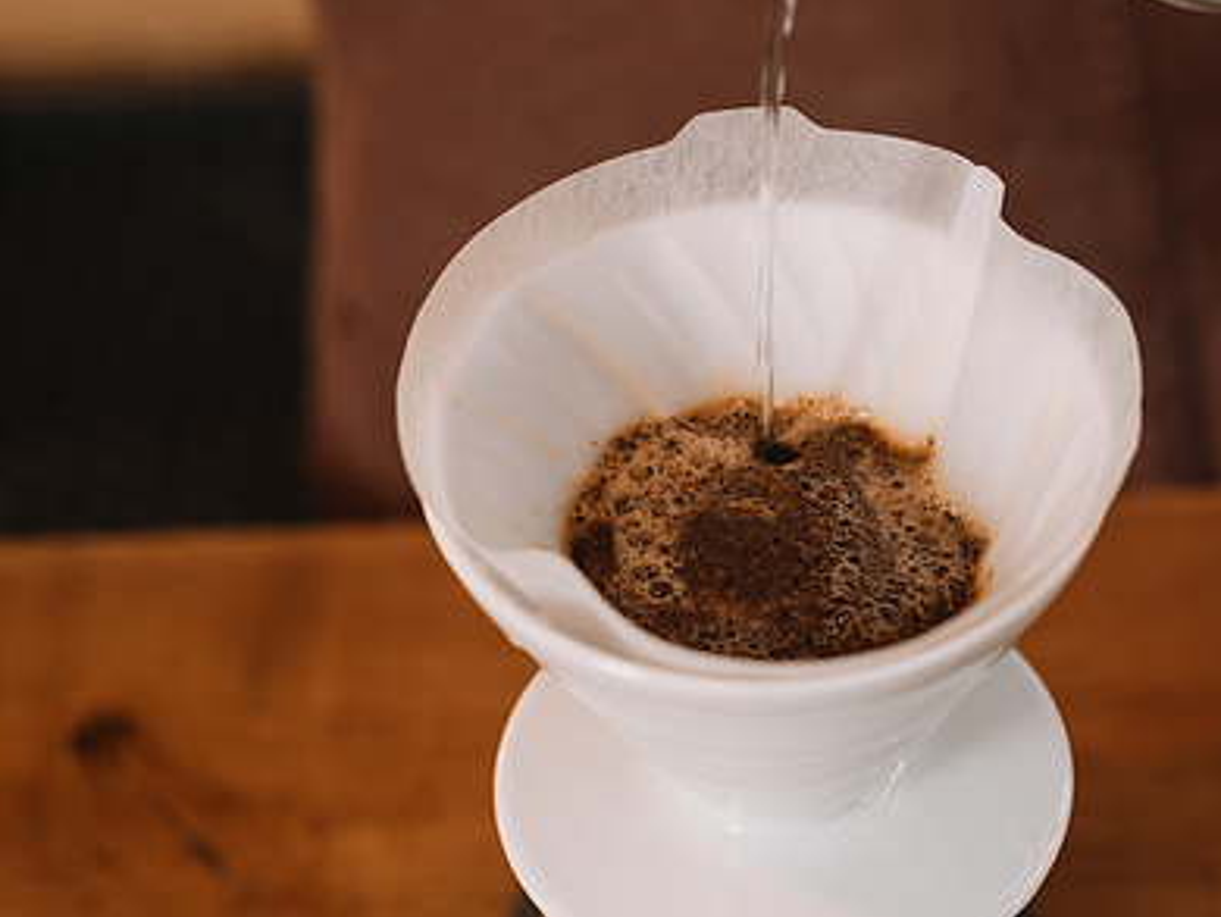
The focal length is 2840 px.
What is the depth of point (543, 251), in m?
0.464
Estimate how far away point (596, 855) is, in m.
0.486
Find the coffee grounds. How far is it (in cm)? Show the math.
Position in the image: (771, 533)
Endpoints: (568, 514), (984, 552)
Apparent span = √((984 − 568)² + (552 − 514)²) = 418 px
True span ≈ 6.8 cm
Distance = focal length × true span / apparent span = 2840 × 6.8 / 418 = 46.2 cm
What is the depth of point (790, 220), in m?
0.470
